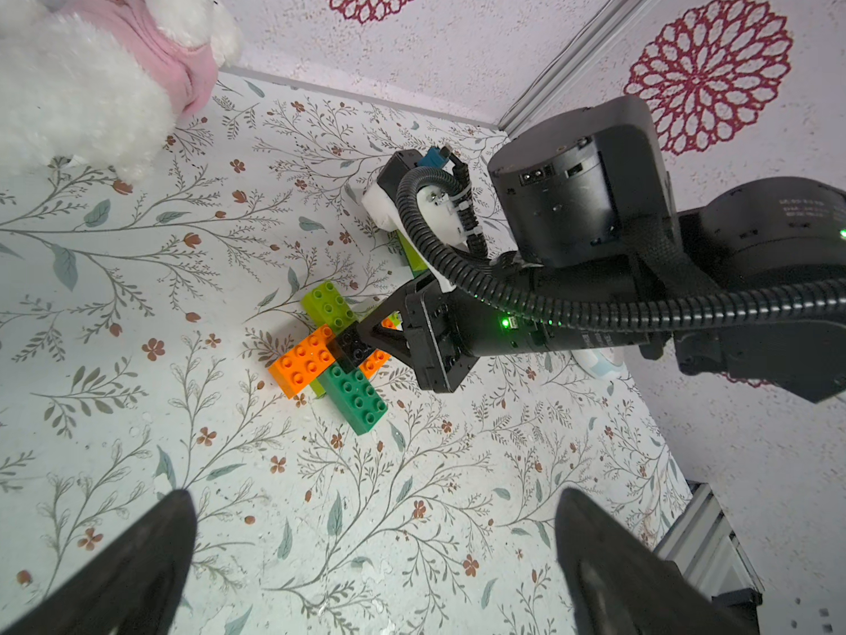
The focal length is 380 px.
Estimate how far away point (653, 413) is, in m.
0.707
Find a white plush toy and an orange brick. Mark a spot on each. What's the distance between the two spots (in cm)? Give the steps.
White plush toy: pixel (86, 79), depth ≈ 26.5 cm
Orange brick: pixel (308, 359), depth ≈ 33.4 cm
Difference in the image plane ≈ 24.1 cm
Depth difference = 33.4 − 26.5 = 6.9 cm
Straight-line distance = √(difference in the image plane² + depth difference²) = √(24.1² + 6.9²) = 25.1 cm
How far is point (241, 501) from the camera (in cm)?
29.6
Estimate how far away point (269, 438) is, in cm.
32.5
